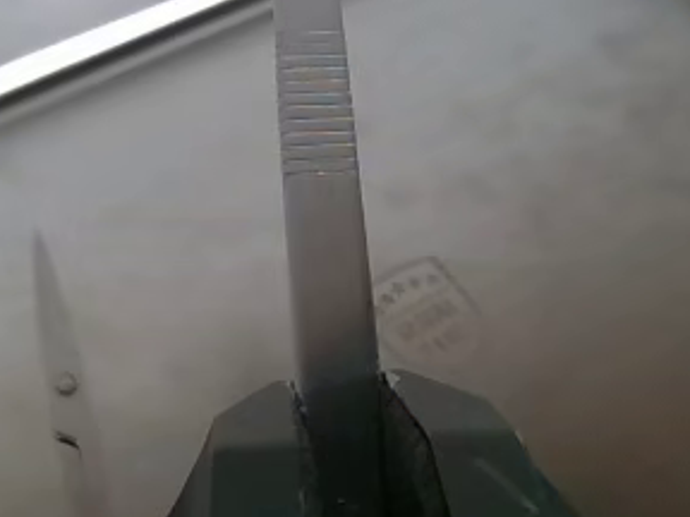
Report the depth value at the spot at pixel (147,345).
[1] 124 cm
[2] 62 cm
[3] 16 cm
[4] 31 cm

3

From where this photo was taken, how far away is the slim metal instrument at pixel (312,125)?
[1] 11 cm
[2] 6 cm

1

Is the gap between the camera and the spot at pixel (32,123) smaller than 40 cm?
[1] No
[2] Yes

2

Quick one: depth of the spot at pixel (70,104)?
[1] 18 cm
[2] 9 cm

1

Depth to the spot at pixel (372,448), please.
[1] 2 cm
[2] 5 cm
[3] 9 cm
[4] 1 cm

3

